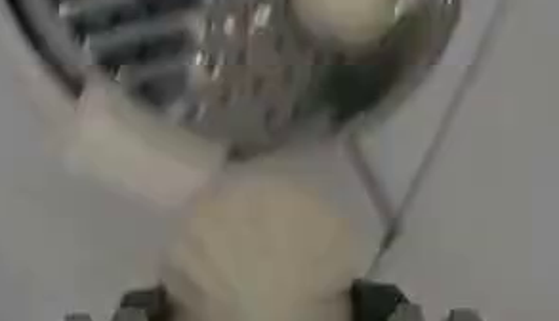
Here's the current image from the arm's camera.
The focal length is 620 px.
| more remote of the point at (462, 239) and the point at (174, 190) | the point at (462, 239) |
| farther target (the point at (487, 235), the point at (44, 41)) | the point at (487, 235) |
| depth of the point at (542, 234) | 72 cm |
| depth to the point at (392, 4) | 41 cm |
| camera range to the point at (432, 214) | 65 cm |
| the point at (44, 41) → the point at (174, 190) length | 11 cm |
